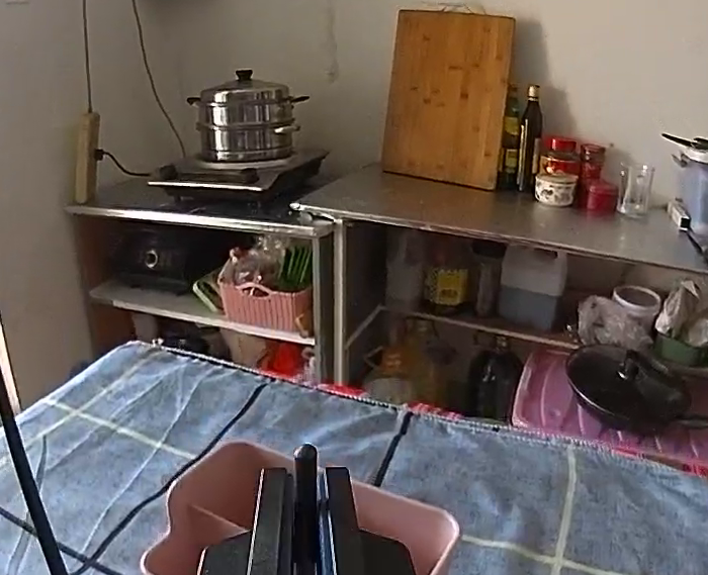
Can you measure the spot at <524, 81> to the spot at <399, 519>?
(A) 1.4 m
(B) 2.4 m
Answer: (A) 1.4 m
What's the camera's distance to the spot at <96, 193>?
(A) 1.6 m
(B) 5.0 m
(C) 2.8 m
(D) 0.9 m
Answer: (A) 1.6 m
What depth would a depth sensor at the camera report for the spot at <399, 519>?
(A) 0.6 m
(B) 0.5 m
(C) 0.3 m
Answer: (C) 0.3 m
What's the camera's distance to the spot at <30, 165>?
(A) 1.4 m
(B) 0.9 m
(C) 0.6 m
(D) 2.0 m
Answer: (A) 1.4 m
Compute the depth of the spot at <7, 98> in camera coordinates.
(A) 2.3 m
(B) 0.7 m
(C) 1.3 m
Answer: (C) 1.3 m
